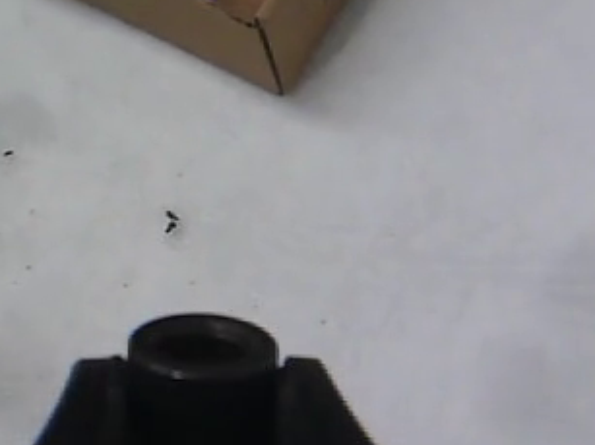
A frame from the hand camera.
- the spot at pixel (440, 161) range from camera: 13 inches
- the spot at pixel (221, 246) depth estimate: 13 inches
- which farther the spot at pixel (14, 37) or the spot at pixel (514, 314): the spot at pixel (14, 37)
